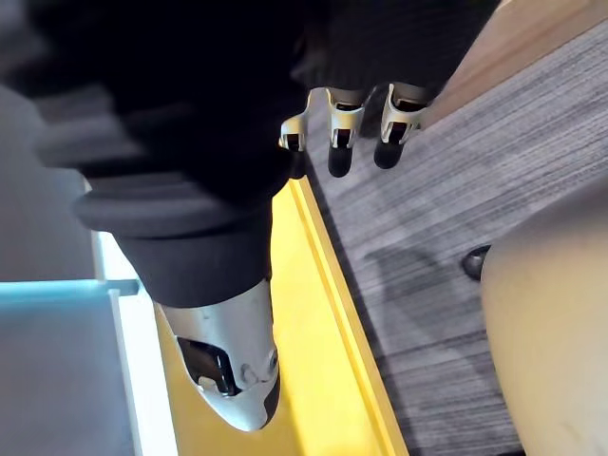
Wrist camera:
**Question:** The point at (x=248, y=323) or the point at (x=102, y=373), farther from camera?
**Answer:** The point at (x=102, y=373).

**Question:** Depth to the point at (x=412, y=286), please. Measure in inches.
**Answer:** About 23.7 inches.

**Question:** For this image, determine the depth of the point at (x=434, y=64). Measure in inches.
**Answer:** About 3.3 inches.

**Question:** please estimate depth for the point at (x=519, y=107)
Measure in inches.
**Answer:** About 21.2 inches.

